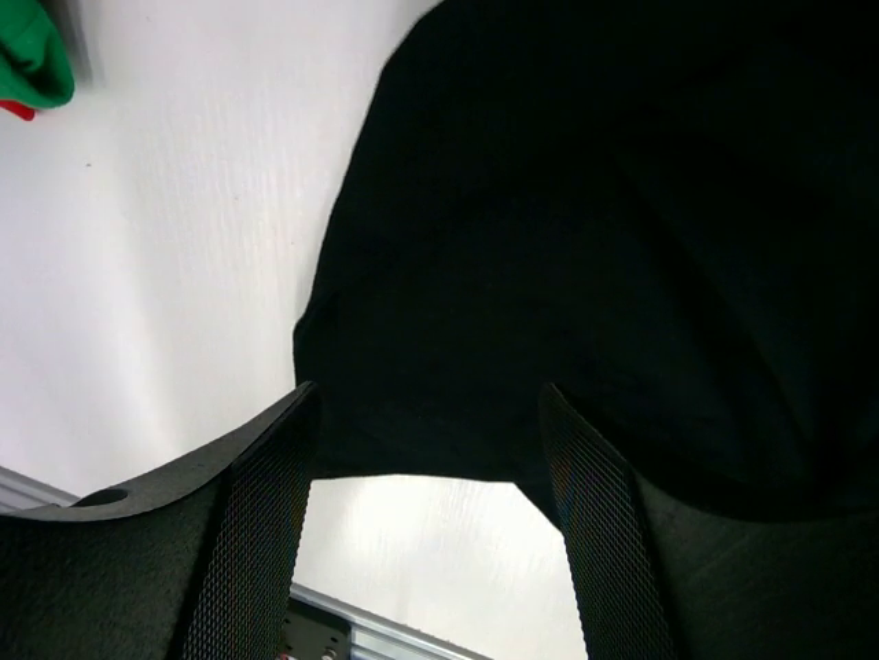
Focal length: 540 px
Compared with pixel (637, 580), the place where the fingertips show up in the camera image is higher.
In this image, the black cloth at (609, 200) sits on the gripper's right.
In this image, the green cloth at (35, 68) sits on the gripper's left.
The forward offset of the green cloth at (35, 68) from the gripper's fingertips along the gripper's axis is 13.4 cm.
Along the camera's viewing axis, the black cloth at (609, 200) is 18.5 cm out.
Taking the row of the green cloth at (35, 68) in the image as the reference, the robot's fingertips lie below it.
